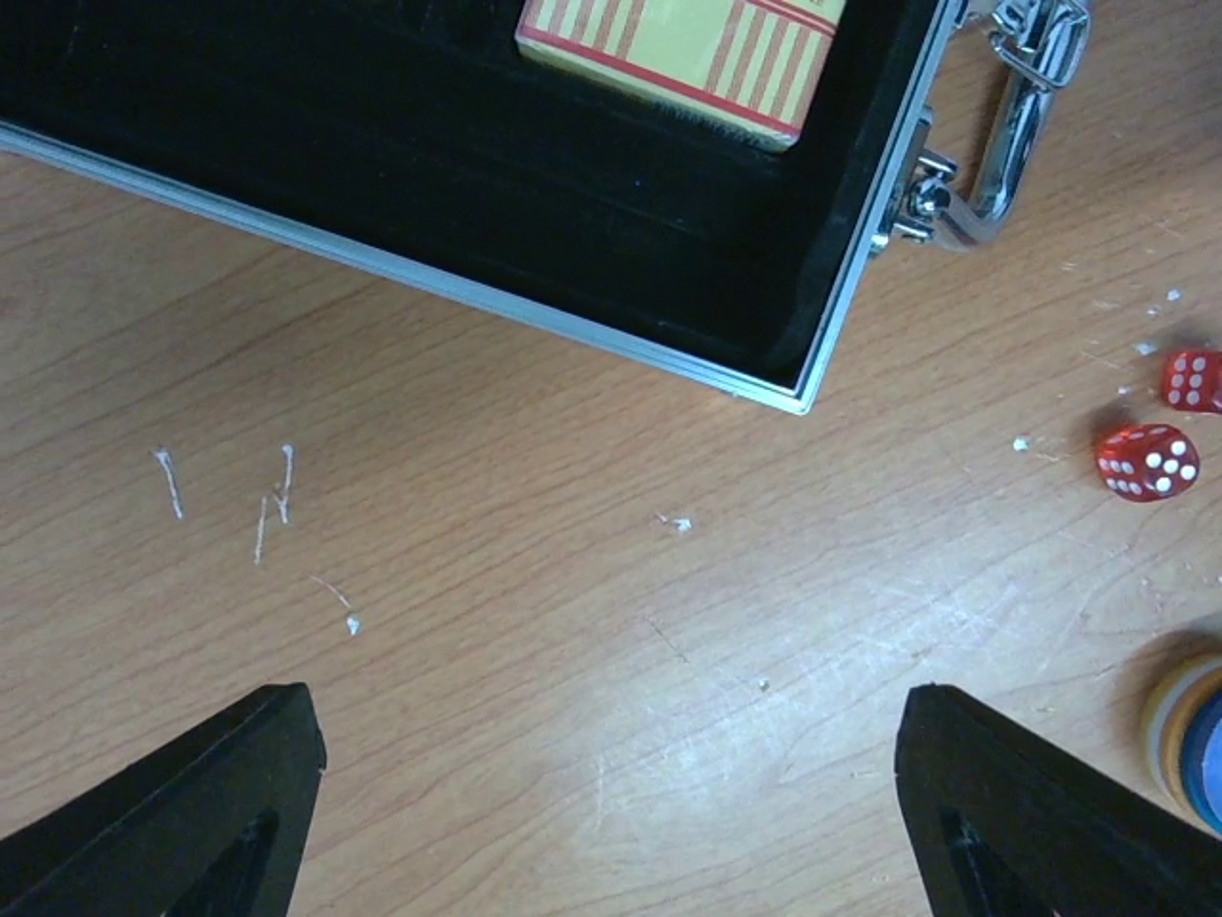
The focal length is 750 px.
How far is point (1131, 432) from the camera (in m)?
0.193
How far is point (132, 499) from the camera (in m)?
0.191
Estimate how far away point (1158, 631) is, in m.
0.205
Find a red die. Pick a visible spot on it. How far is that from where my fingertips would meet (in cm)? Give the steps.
Where the fingertips would meet: pixel (609, 732), depth ~ 9.5 cm
Red die: pixel (1148, 463), depth ~ 18.4 cm
Ahead = object depth - fingertip depth = 18.4 - 9.5 = 8.9 cm
Right of the fingertips ~ 13.5 cm
Down from the fingertips ~ -3.4 cm
Straight-line distance = sqrt(ahead**2 + right**2 + down**2) = sqrt(8.9**2 + 13.5**2 + (-3.4)**2) = 16.5 cm
